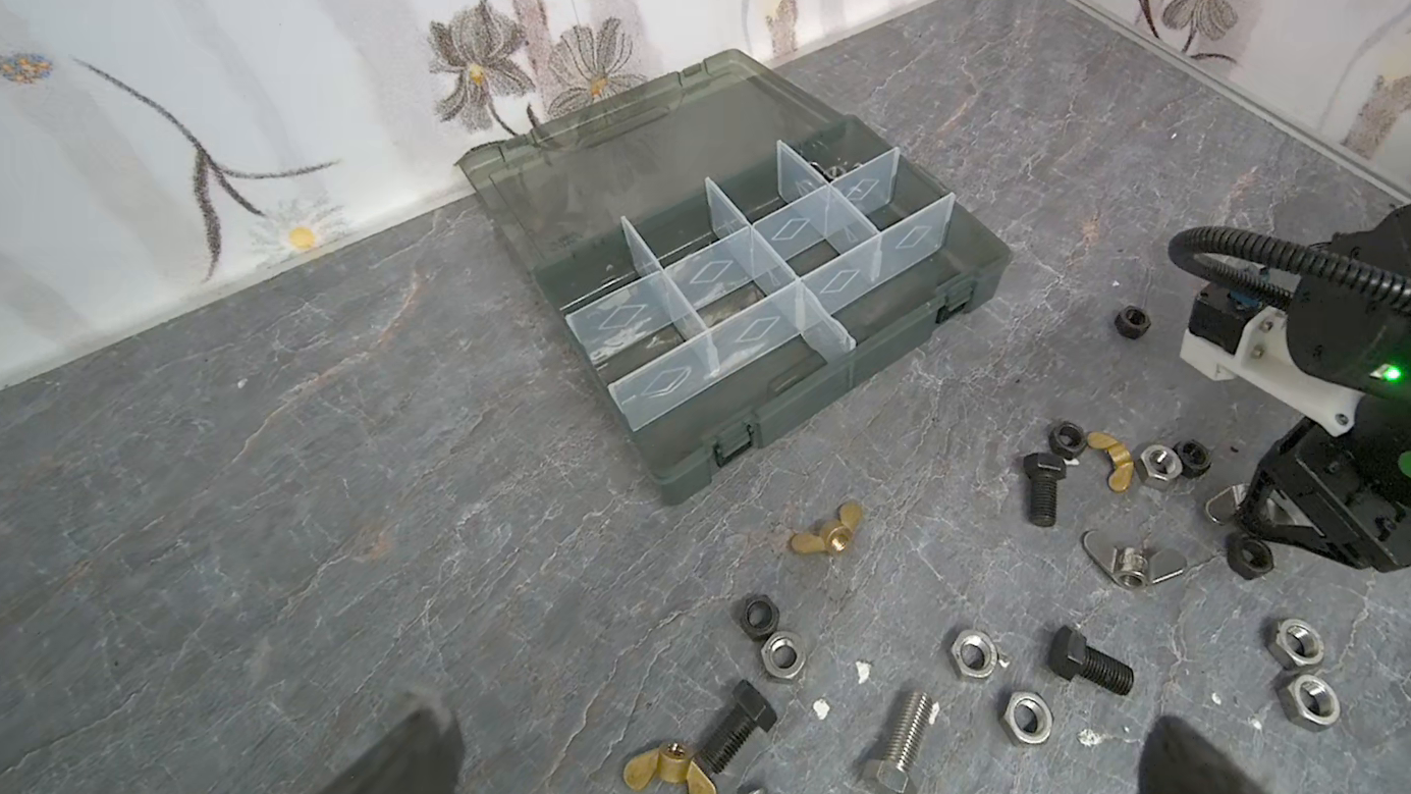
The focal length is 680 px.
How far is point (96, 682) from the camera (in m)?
0.384
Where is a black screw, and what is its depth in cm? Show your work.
Location: (1075, 663)
Edge pixels: (1052, 642), (1126, 694)
Size in the image = √((1126 - 1052)² + (694 - 642)²) = 90 px
True size ≈ 4.7 cm
Distance = focal length · true size / size in the image = 680 · 4.7 / 90 = 35.5 cm
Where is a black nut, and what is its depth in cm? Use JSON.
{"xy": [756, 612], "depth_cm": 40.2}
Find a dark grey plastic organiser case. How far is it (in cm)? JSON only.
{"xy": [743, 251], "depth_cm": 50.9}
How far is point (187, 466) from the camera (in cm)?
45.9
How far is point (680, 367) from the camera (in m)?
0.454
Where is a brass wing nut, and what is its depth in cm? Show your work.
Location: (667, 764)
Edge pixels: (632, 759), (713, 783)
Size in the image = √((713 - 632)² + (783 - 759)²) = 84 px
True size ≈ 4.4 cm
Distance = focal length · true size / size in the image = 680 · 4.4 / 84 = 35.6 cm
